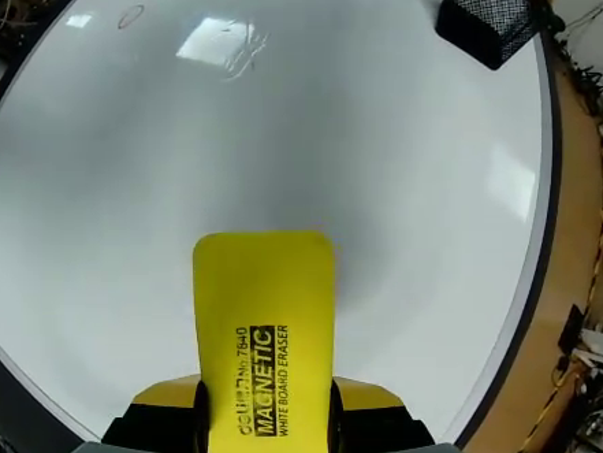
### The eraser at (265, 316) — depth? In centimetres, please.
8.8 centimetres

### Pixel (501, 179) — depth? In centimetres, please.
18.9 centimetres

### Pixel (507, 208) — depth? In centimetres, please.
18.7 centimetres

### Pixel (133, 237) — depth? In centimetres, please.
17.1 centimetres

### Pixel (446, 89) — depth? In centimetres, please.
19.6 centimetres

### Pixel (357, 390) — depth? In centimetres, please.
8.5 centimetres

